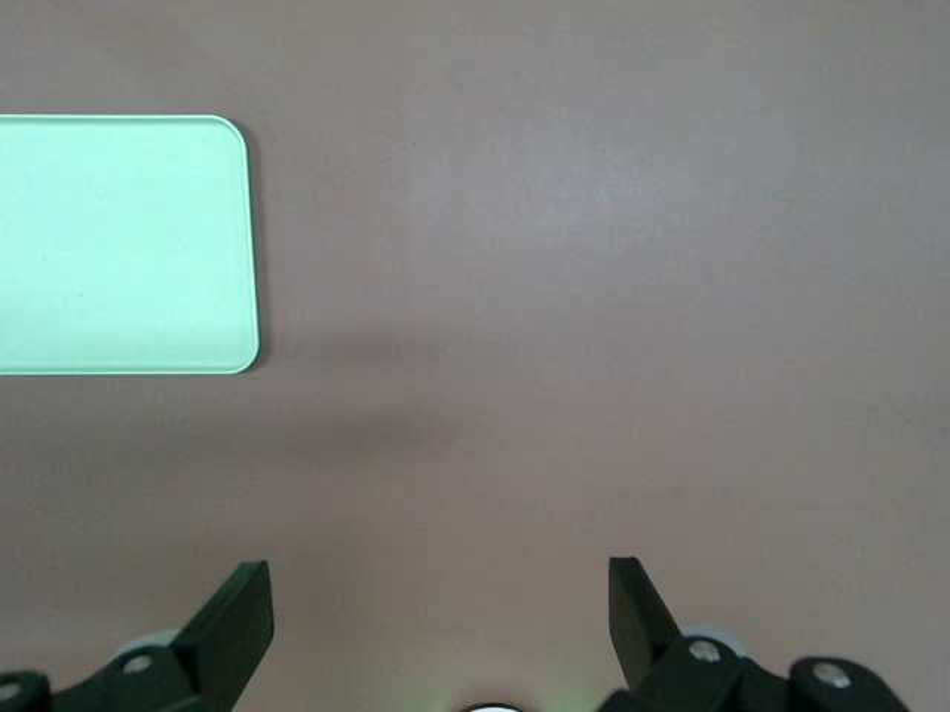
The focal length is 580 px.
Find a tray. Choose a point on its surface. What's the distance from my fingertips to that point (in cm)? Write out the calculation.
Where the fingertips would meet: at (440, 567), depth ≈ 16.4 cm
Tray: at (126, 251), depth ≈ 60.2 cm
Ahead = object depth − fingertip depth = 60.2 − 16.4 = 43.8 cm
Right of the fingertips ≈ -36.1 cm
Down from the fingertips ≈ -17.3 cm
Straight-line distance = √(ahead² + right² + down²) = √(43.8² + (-36.1)² + (-17.3)²) = 59.3 cm
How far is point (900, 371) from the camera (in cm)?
62.9
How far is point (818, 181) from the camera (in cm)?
59.5
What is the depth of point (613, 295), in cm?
61.4
